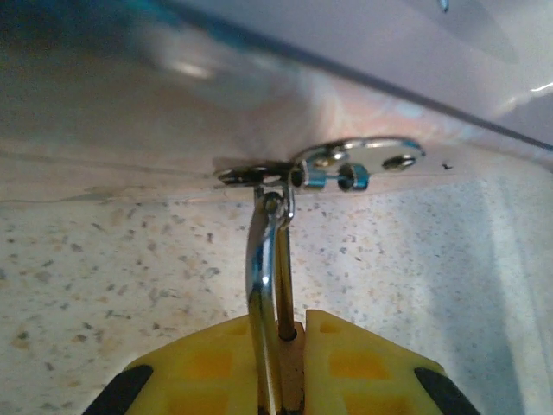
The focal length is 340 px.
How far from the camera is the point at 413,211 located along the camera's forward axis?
0.208 metres

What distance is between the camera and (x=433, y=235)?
22.1 cm

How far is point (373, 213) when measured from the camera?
181 mm

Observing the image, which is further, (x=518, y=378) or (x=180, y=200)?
(x=518, y=378)

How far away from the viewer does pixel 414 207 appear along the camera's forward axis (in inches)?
8.25

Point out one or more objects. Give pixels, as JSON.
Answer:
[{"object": "silver shackle", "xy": [261, 260]}]

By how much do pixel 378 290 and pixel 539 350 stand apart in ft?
0.952

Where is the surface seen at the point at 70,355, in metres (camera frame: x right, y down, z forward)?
(-0.054, 0.039, 0.087)

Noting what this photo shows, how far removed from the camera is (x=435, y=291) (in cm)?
21.5

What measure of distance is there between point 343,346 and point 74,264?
7.2 centimetres

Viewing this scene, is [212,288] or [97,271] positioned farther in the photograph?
[212,288]

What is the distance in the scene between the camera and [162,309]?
4.06 inches

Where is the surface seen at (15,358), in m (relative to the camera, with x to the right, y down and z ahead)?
(-0.062, 0.036, 0.080)

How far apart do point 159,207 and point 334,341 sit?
67mm

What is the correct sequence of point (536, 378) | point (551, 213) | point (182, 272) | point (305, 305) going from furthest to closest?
point (551, 213), point (536, 378), point (305, 305), point (182, 272)

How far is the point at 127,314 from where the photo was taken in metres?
0.097

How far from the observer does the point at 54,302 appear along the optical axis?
8.6 cm

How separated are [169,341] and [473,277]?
23.9 cm
